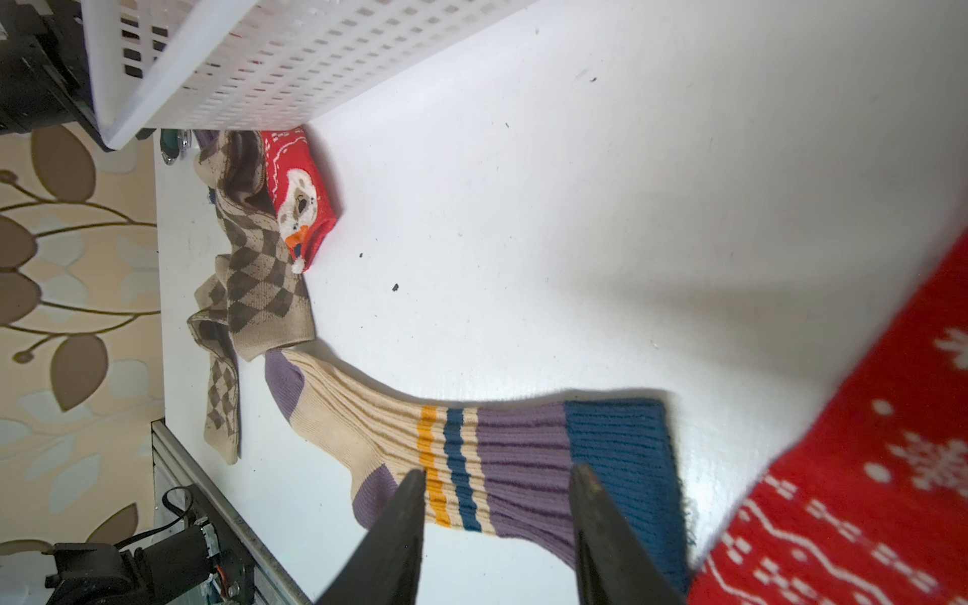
If the red sock at [848, 530] were pushed to the left in the image, would it end up nearer the photo's centre?
yes

If the image were mistakenly rotated a full 360 degrees, which side of centre would the basket at [253, 80] land on, left or right?
left

To centre the basket at [253, 80] by trimming the frame, which side should I trim, left or right?
right

